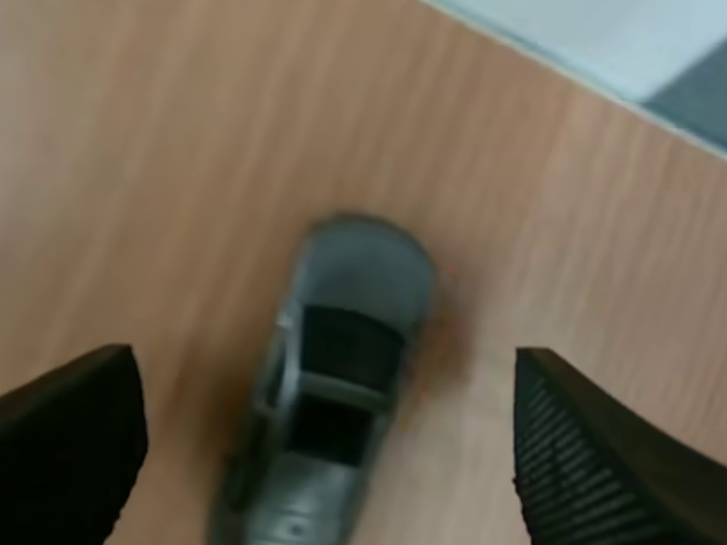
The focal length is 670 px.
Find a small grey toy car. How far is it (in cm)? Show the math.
Pixel: (355, 308)
Endpoints: (259, 378), (390, 423)
Span in pixels = √((390 - 259)² + (423 - 378)²) = 139 px
Actual span ≈ 2.4 cm
Distance from the camera = focal length × actual span / span in pixels = 670 × 2.4 / 139 = 11.6 cm
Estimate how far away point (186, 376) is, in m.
0.13
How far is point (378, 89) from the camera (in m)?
0.14
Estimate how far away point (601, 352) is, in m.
0.15
